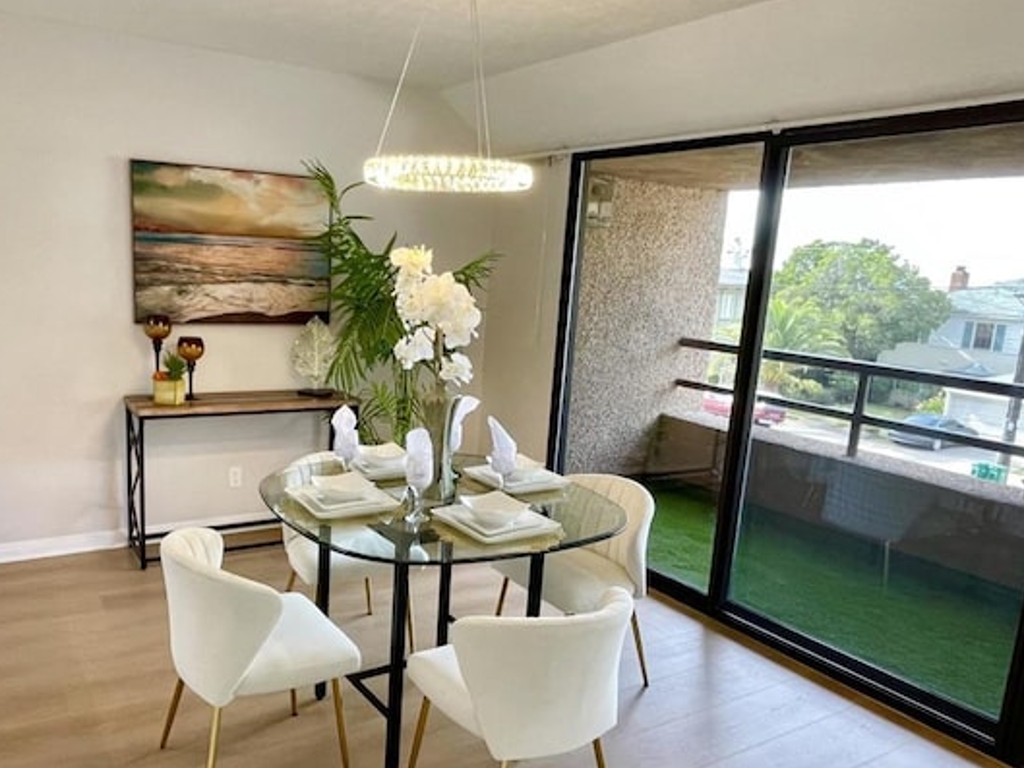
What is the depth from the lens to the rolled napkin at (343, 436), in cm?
286.3
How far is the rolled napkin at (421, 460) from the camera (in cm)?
247.1
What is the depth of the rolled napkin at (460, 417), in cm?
272.1
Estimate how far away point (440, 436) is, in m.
2.63
